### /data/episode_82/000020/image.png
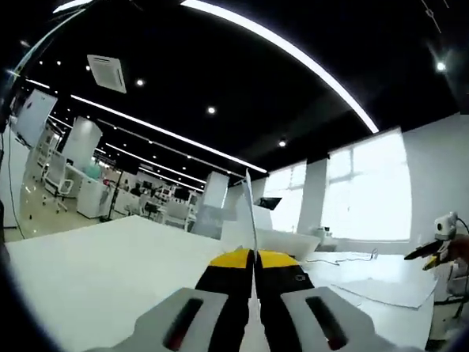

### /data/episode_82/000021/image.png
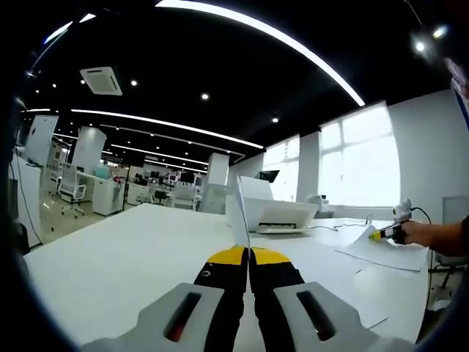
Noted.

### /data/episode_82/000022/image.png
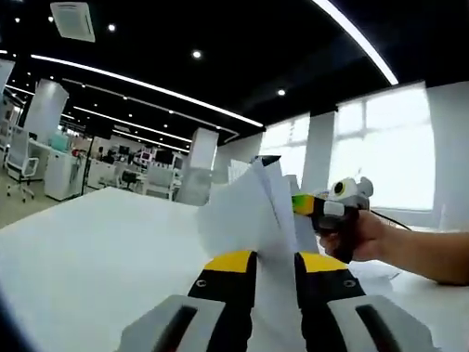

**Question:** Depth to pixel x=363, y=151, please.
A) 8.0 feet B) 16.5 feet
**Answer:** A)

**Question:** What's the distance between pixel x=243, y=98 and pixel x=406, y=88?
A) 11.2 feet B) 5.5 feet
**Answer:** A)

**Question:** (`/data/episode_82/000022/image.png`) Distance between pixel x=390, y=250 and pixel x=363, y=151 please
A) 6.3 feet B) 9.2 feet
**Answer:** B)

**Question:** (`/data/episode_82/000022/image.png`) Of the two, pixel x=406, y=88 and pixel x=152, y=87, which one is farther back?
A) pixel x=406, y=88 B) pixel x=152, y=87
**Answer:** B)

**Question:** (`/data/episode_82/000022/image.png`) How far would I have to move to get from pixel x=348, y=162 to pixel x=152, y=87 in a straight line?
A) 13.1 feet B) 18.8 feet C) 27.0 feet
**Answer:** A)

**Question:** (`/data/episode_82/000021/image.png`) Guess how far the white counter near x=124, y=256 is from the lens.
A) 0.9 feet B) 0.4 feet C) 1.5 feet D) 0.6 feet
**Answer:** D)

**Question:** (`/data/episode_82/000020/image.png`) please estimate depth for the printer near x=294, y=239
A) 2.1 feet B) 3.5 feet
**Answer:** A)

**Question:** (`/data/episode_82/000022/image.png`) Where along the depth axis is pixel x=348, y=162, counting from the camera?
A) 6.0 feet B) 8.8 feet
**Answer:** B)

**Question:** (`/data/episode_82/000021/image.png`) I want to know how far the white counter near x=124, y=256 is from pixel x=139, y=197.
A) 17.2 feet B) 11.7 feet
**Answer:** A)

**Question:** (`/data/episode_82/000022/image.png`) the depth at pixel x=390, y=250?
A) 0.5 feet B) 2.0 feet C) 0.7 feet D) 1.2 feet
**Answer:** C)

